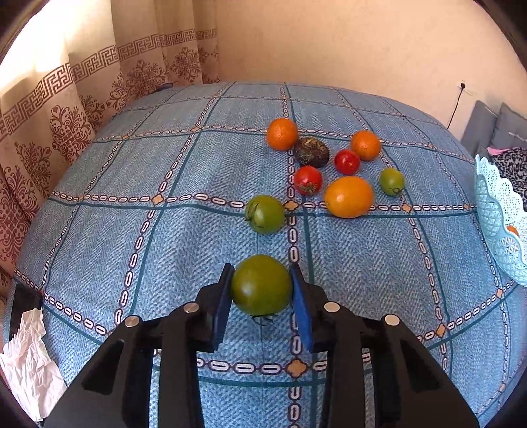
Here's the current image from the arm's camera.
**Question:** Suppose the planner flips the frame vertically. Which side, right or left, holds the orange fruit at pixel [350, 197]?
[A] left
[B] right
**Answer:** [B] right

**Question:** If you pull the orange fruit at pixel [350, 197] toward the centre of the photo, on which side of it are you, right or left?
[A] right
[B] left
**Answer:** [B] left

